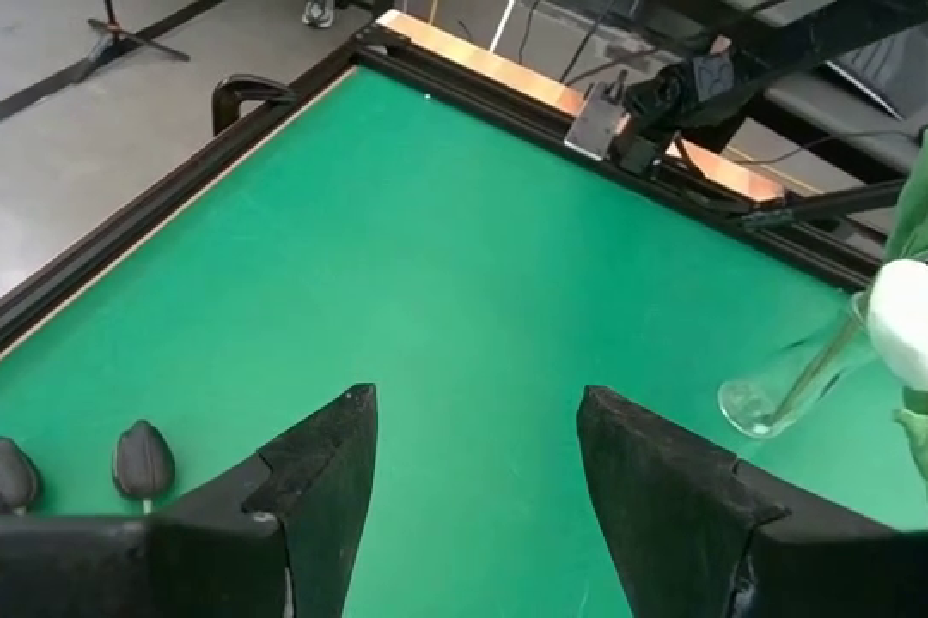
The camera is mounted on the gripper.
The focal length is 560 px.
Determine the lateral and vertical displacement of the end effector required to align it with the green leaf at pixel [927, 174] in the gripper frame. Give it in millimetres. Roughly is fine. right by 269 millimetres and up by 24 millimetres
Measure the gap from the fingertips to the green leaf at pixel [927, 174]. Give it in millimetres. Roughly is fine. 350 millimetres
